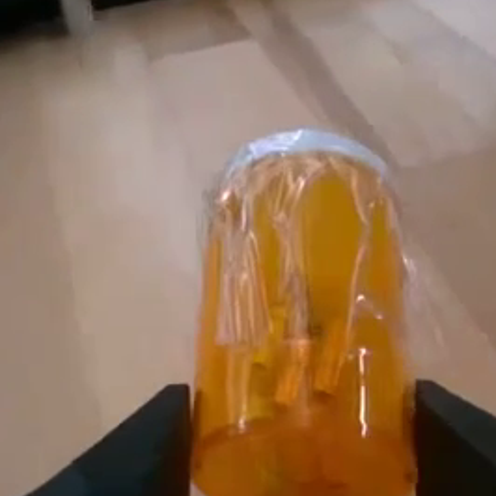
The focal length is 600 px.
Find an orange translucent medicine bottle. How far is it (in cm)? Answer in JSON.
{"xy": [301, 330], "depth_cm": 9.6}
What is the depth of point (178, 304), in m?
0.165
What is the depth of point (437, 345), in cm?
15.1
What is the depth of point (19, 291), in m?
0.171
